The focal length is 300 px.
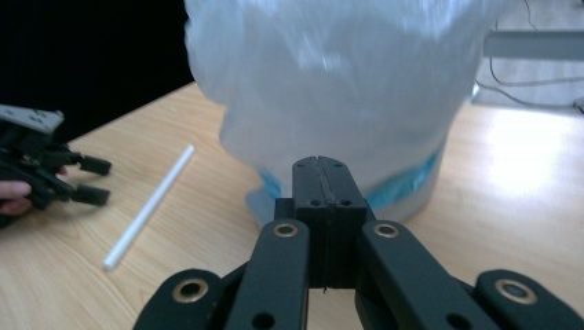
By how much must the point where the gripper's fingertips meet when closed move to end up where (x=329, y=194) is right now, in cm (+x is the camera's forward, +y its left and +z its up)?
(-2.6, -0.2, -0.2)

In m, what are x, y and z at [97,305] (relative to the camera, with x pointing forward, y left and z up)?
(0.281, 0.184, -0.134)

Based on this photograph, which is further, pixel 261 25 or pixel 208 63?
pixel 208 63

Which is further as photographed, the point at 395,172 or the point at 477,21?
the point at 395,172

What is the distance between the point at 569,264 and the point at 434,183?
122 millimetres

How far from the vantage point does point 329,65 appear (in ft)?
0.51

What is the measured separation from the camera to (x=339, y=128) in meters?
0.18

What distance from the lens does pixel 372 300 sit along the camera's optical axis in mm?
71

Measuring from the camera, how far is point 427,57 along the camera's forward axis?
15.6 centimetres

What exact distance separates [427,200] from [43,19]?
47.30 inches

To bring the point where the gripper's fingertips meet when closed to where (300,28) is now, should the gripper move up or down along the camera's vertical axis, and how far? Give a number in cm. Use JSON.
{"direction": "up", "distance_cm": 7.4}

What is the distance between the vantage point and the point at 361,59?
15.4cm

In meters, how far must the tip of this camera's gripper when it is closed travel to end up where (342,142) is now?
0.08

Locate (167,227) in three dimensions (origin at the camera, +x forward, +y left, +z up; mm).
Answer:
(354, 147, -75)

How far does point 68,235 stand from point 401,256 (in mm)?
434

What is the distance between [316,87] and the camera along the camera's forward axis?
16.2 centimetres

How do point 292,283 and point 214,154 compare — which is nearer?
point 292,283

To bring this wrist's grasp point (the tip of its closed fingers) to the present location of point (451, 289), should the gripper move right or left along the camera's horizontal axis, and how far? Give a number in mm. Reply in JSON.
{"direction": "right", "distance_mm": 19}

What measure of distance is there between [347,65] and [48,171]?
0.44 metres

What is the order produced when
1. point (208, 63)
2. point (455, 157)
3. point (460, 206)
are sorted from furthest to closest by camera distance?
point (455, 157) > point (460, 206) > point (208, 63)

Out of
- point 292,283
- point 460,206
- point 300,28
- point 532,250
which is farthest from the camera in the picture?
point 460,206

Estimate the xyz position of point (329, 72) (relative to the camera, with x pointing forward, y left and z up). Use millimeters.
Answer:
(156, -20, 48)

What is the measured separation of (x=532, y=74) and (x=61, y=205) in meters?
2.46

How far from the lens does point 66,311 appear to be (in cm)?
28.1

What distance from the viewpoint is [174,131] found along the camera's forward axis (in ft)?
1.85

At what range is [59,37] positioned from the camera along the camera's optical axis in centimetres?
96.9

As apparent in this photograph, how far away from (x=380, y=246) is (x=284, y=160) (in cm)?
15.3
